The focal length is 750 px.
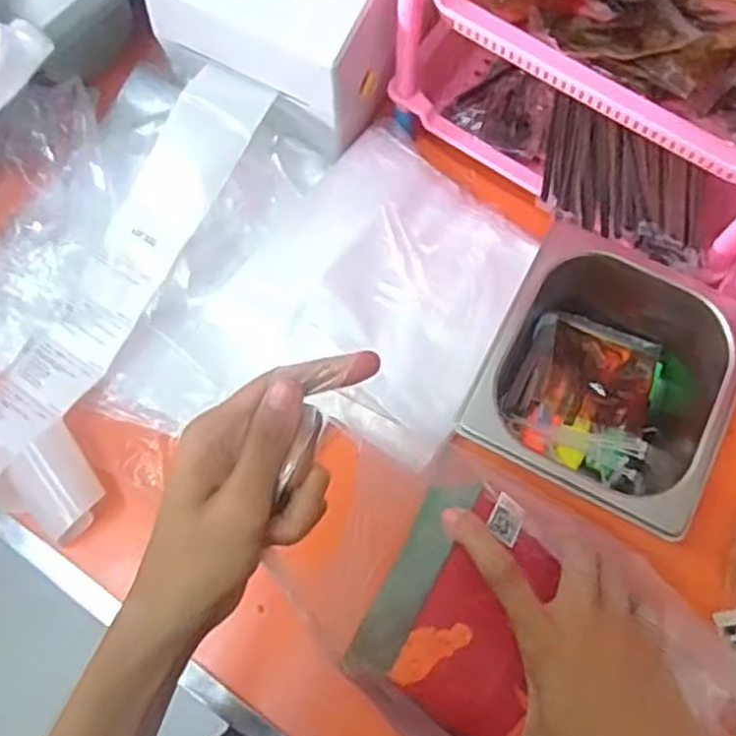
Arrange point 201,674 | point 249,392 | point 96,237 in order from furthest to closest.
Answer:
point 96,237 > point 201,674 > point 249,392

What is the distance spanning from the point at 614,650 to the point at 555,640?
2.7cm

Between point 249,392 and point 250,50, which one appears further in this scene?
point 250,50

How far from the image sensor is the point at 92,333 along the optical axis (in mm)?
589

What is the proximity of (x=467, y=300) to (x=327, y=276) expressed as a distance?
0.114 m

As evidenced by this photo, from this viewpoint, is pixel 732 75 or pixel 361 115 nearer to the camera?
pixel 732 75

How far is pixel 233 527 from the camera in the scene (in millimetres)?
306

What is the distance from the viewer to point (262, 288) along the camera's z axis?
57.3cm

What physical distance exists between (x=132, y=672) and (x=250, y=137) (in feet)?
1.348

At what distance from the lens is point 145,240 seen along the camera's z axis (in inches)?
22.94

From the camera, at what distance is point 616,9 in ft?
1.681

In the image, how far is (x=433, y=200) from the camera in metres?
0.620

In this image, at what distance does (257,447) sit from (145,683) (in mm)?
103

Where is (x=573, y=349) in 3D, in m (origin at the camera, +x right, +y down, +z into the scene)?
(0.162, -0.016, 0.585)

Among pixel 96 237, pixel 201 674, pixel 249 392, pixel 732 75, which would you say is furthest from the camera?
pixel 96 237

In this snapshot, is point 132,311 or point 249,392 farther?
point 132,311

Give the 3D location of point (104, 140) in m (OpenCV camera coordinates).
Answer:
(-0.212, -0.186, 0.606)

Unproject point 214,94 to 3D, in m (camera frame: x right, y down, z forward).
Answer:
(-0.120, -0.215, 0.582)

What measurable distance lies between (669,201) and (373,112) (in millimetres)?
255

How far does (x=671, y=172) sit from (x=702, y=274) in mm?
93

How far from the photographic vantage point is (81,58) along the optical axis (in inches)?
24.12

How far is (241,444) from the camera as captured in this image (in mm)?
317

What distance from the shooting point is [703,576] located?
0.559 metres
